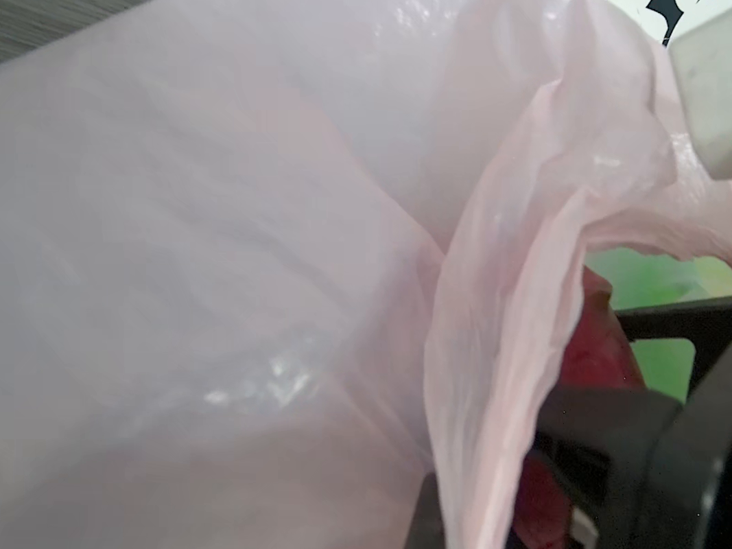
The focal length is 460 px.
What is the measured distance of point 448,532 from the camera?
0.07 metres

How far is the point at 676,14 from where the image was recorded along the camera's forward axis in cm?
56.9

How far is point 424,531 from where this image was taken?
0.08 metres

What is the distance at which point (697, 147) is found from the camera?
8.7 cm

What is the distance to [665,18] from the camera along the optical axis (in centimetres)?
57.5

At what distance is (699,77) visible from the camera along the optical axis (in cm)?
8.4
